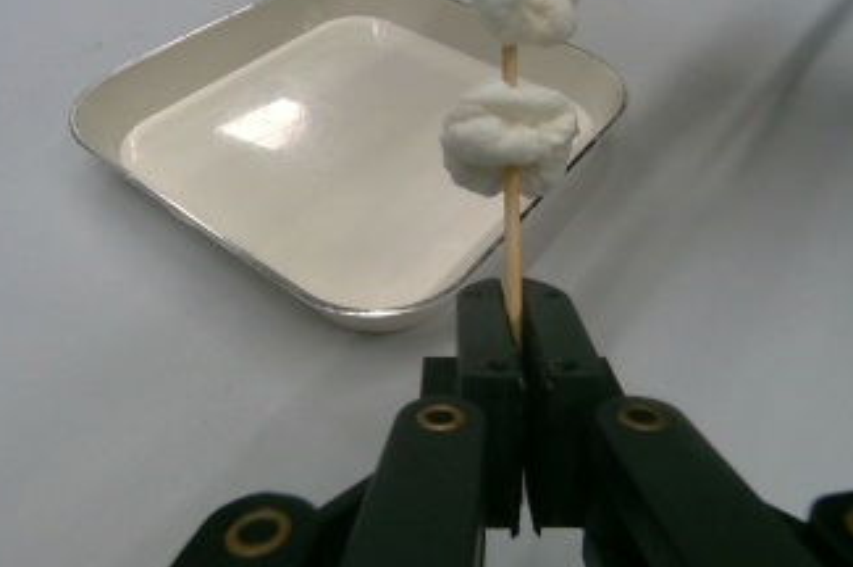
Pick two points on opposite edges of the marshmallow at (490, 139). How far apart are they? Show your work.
Physical size ≈ 2.3 cm
Opposite edges: (442, 139), (573, 139)
Size in the image = 573 - 442 = 131 px
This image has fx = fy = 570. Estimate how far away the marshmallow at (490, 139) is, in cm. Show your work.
Depth = focal length × physical size / size in the image = 570 × 2.3 / 131 = 10.0 cm
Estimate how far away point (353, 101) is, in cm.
22.2
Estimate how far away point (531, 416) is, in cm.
8.1
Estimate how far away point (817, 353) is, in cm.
16.1
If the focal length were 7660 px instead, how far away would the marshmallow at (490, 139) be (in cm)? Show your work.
Depth = focal length × physical size / size in the image = 7660 × 2.3 / 131 = 134.5 cm
